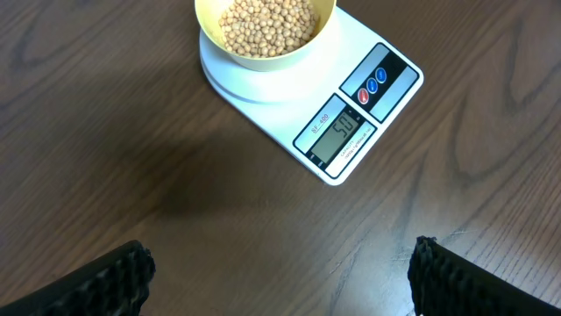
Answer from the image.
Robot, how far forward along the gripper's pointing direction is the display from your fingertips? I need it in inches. Measured along the approach axis, the fingertips are short of the display by 7.5 inches.
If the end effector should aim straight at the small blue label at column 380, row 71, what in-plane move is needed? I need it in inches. For the TCP to aim directly at the small blue label at column 380, row 71, the required in-plane correction is 3.9 inches right and 1.0 inches up.
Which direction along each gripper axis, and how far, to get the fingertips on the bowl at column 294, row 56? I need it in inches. Measured from the fingertips in the tool frame, the bowl at column 294, row 56 lies 0.4 inches right, 1.7 inches up and 7.0 inches forward.
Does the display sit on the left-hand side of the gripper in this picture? no
